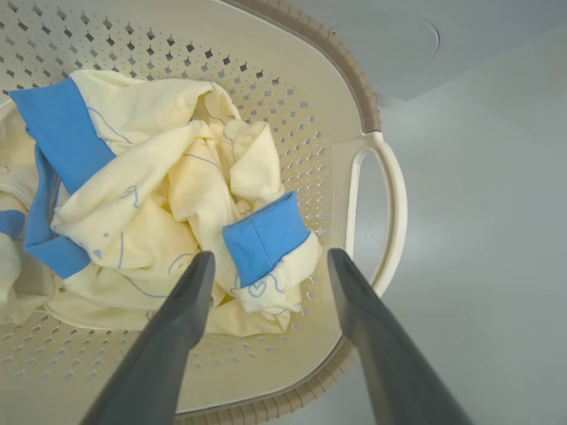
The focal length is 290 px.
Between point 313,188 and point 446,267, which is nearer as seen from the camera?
point 313,188

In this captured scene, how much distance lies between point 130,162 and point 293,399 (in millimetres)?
162

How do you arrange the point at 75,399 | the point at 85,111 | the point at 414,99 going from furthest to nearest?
the point at 414,99
the point at 85,111
the point at 75,399

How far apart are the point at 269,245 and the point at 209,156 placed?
0.073 m

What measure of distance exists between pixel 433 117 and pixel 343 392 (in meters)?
0.379

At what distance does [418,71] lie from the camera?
286 millimetres

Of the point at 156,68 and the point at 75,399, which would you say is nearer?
the point at 75,399

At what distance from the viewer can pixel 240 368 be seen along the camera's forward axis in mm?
174

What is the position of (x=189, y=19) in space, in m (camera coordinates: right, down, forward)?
(-0.052, -0.108, 0.155)

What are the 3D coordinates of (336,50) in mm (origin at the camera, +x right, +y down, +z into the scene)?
(30, -93, 166)

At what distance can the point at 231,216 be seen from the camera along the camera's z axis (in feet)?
0.580

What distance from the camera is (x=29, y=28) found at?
0.147 meters

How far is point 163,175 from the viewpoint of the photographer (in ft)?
0.576

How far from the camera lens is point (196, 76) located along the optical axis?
195mm

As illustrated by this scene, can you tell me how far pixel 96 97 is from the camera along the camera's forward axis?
0.189 meters

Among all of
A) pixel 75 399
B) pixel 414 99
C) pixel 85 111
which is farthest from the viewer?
pixel 414 99

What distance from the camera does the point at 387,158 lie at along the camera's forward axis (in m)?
0.170

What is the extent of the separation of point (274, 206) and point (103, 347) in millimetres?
138

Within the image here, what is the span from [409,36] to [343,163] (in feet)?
0.412

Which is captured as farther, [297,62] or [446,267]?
[446,267]

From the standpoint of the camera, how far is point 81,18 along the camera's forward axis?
149 mm

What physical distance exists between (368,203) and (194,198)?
0.794ft

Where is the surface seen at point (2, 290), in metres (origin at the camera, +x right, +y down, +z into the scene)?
(-0.139, 0.039, 0.134)
